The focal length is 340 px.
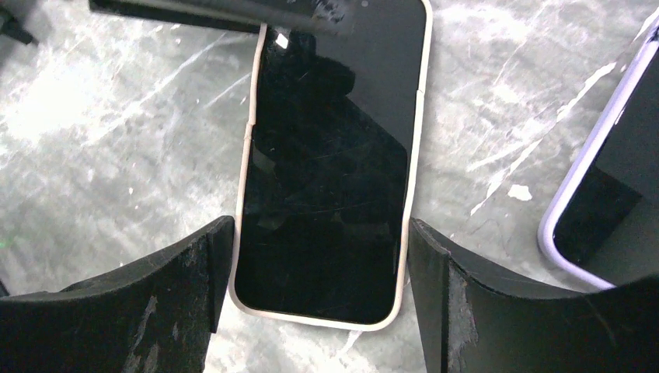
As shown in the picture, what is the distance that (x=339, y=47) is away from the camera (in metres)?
0.144

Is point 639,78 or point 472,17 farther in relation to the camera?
point 472,17

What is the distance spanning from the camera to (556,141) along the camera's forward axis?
139 mm

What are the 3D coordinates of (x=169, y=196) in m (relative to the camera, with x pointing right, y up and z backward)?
(-0.095, -0.006, -0.192)

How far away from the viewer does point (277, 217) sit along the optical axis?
0.476 feet

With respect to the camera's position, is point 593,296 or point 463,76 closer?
point 593,296

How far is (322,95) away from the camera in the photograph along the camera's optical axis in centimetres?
14.4

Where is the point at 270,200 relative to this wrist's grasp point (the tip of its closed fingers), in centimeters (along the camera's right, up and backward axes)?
(-2.2, 1.2, 0.4)

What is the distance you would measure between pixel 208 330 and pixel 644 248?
156mm

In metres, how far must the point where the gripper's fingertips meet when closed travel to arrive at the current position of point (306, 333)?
0.057

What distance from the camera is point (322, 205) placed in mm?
144

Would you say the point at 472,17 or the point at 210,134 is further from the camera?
the point at 210,134

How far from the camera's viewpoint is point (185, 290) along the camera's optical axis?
9.6 centimetres

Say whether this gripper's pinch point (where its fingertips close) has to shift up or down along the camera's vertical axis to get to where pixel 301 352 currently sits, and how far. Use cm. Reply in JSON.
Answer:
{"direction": "down", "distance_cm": 6.3}

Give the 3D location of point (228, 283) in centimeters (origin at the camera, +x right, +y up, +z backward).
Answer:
(-4.3, -3.9, -13.4)

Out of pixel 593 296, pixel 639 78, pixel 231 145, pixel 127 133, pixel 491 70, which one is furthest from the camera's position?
pixel 127 133

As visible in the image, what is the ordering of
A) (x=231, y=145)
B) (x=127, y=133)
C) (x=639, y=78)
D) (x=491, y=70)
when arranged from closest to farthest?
(x=639, y=78)
(x=491, y=70)
(x=231, y=145)
(x=127, y=133)

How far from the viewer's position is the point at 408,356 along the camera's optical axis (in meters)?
0.151

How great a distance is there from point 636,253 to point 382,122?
0.342 feet

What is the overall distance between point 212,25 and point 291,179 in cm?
8.7

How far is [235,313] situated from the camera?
0.176 m

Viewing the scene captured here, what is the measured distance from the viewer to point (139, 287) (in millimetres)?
75

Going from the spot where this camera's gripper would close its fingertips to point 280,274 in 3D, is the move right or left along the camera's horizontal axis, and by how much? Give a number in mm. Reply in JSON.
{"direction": "left", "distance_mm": 18}

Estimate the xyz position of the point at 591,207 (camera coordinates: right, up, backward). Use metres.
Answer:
(0.096, -0.009, -0.125)

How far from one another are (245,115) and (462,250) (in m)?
0.131

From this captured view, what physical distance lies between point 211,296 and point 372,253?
0.214ft

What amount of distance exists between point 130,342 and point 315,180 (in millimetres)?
88
